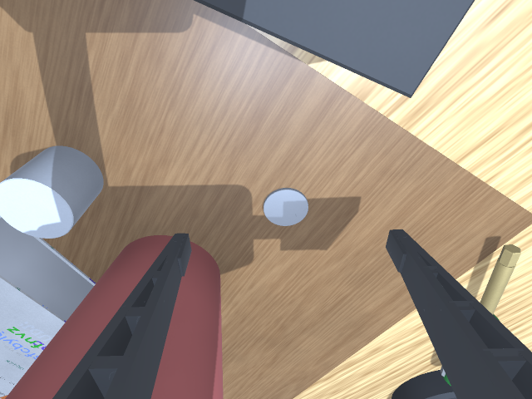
For this frame, decide whether the end effector is aligned with the cylinder to within 2 inches. -> No
Report fingertip-to-cup range. Roughly is fine. -> About 2 inches
Do you know how far the fingertips are from the point at column 51, row 146? Roughly is fine. -> About 5 inches
